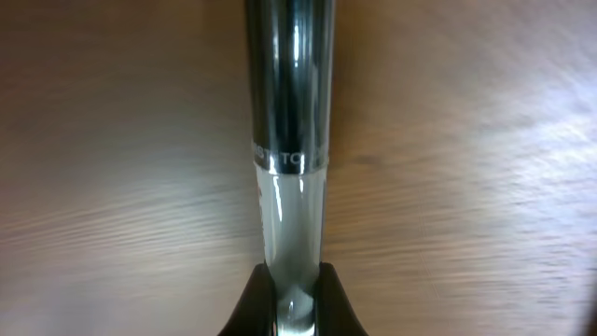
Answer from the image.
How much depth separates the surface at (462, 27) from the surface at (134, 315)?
About 9.8 cm.
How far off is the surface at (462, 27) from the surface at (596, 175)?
About 4.9 cm.
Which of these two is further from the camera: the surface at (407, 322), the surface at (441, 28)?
The surface at (407, 322).
